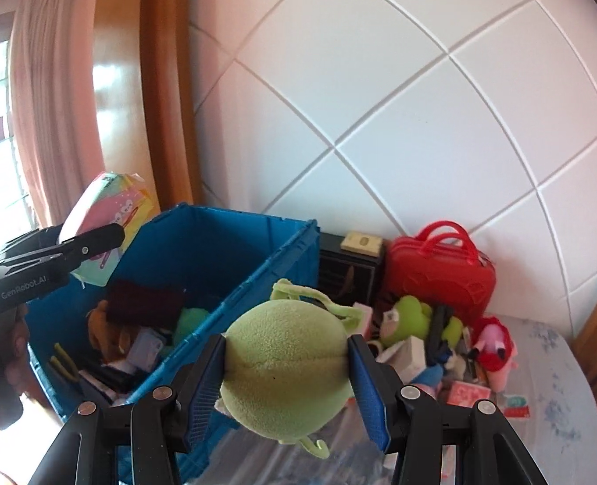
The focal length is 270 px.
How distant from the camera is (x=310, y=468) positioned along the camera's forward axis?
14.48 inches

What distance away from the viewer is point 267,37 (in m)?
0.609

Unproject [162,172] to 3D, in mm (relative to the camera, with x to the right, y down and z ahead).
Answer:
(-446, -243, 800)

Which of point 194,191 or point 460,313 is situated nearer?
point 460,313

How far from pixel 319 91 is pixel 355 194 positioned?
0.308 meters

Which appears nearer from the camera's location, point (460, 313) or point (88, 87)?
point (460, 313)

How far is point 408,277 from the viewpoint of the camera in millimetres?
600

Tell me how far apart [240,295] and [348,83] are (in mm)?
592

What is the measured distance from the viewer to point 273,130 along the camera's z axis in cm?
74.5

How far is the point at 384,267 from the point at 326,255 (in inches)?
6.30

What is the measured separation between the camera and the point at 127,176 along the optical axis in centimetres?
17.4

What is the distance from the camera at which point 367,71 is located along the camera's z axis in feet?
1.905

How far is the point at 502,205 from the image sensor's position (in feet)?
1.941

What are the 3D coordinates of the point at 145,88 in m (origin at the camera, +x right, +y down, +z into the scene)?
(-0.465, -0.497, 0.646)

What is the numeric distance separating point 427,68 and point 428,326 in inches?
24.64

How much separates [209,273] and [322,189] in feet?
1.378

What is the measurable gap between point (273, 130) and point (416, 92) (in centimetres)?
41.3

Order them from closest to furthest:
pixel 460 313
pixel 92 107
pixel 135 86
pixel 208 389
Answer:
pixel 208 389 → pixel 460 313 → pixel 135 86 → pixel 92 107

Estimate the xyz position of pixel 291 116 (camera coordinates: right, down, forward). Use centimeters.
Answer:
(-1.5, -35.8, 70.6)

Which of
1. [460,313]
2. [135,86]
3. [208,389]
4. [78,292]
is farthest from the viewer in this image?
[135,86]

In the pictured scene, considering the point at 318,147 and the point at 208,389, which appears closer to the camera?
the point at 208,389

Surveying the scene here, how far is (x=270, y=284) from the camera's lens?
412 mm

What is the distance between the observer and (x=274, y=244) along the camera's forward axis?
0.649 m
